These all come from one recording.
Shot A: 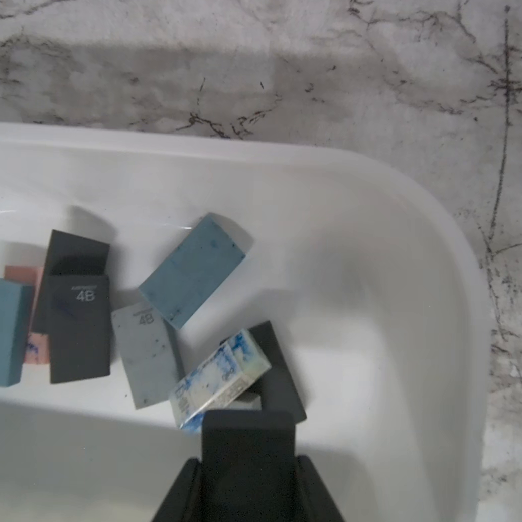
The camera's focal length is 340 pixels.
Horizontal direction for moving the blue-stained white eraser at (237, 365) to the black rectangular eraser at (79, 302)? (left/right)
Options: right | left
left
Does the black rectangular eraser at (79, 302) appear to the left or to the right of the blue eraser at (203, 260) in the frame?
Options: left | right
left
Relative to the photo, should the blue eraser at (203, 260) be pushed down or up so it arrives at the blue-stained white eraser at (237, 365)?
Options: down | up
down
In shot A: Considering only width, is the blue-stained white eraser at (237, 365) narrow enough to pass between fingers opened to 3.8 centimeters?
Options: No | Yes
Yes
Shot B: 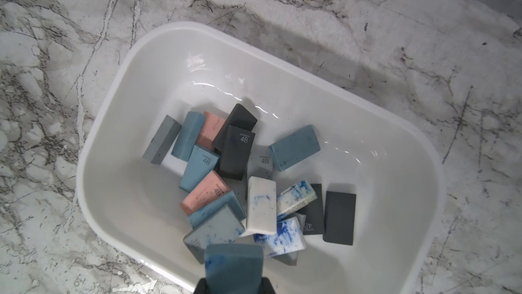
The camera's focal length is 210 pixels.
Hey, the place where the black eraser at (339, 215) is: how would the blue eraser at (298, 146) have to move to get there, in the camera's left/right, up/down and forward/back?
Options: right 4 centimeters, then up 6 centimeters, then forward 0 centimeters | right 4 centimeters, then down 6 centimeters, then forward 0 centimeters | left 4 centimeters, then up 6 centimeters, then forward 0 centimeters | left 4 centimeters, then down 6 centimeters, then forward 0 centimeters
right 4 centimeters, then down 6 centimeters, then forward 0 centimeters
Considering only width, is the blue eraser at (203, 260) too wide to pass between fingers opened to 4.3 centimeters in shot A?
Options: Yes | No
No
